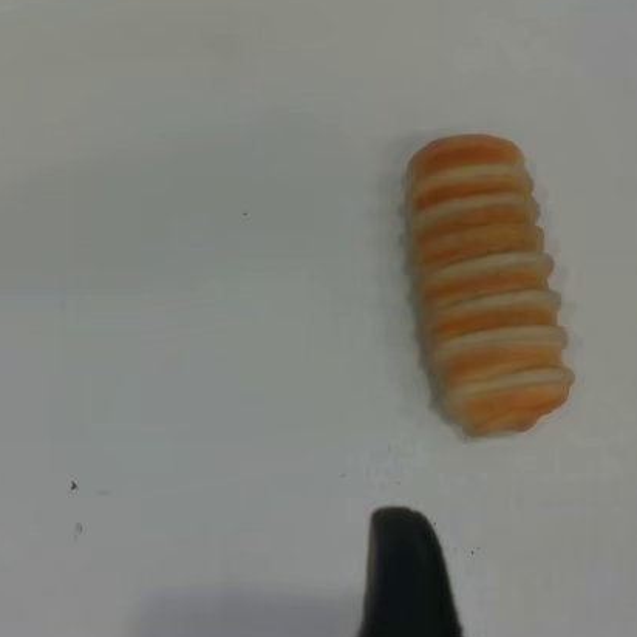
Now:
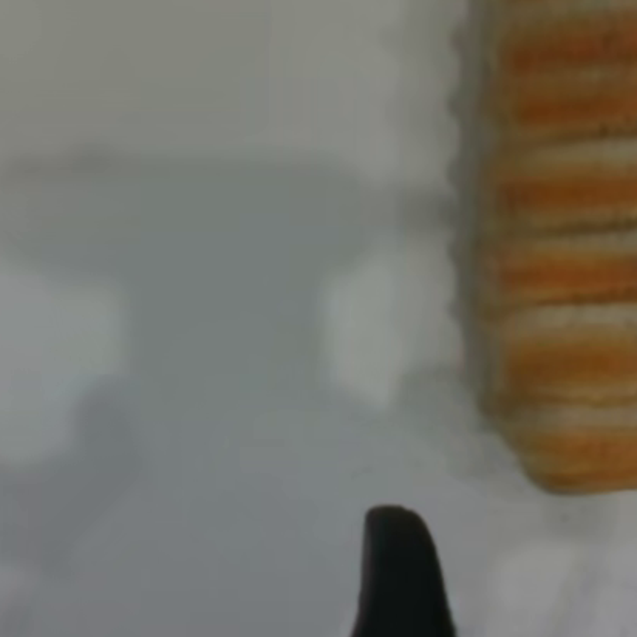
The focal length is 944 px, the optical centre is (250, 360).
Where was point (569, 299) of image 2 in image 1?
[460, 334]
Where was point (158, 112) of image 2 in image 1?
[258, 287]
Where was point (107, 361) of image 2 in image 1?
[243, 405]
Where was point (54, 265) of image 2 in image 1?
[214, 362]
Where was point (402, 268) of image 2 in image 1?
[388, 345]
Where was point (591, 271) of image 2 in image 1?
[467, 320]
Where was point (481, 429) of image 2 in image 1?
[442, 422]
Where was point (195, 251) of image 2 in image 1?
[282, 348]
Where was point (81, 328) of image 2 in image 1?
[228, 391]
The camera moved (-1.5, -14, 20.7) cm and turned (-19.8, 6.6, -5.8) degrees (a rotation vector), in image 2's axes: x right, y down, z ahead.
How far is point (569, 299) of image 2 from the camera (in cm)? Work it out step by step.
Same point in image 1: (460, 334)
Lens distortion: small
With the camera's turn undone = (460, 334) rotated by (19.8, -6.6, 5.8) degrees = (377, 12)
Disparity in y = 12 - 299 = -287 px
Pixels from centre = 12 - 360 = -348 px
Depth = (focal length * move down - pixels from centre * move ahead) / disparity = (944 * (-14) - (-348) * 20.7) / (-287) = (-13216 - (-7203.6)) / (-287) = -6012.4 / (-287) = 20.9 cm
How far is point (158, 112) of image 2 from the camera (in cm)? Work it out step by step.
Same point in image 1: (258, 287)
Lens distortion: small
With the camera's turn undone = (258, 287) rotated by (19.8, -6.6, 5.8) degrees = (169, -70)
Disparity in y = -70 - 112 = -182 px
Pixels from centre = -70 - 360 = -430 px
Depth = (focal length * move down - pixels from centre * move ahead) / disparity = (944 * (-14) - (-430) * 20.7) / (-182) = (-13216 - (-8901)) / (-182) = -4315 / (-182) = 23.7 cm
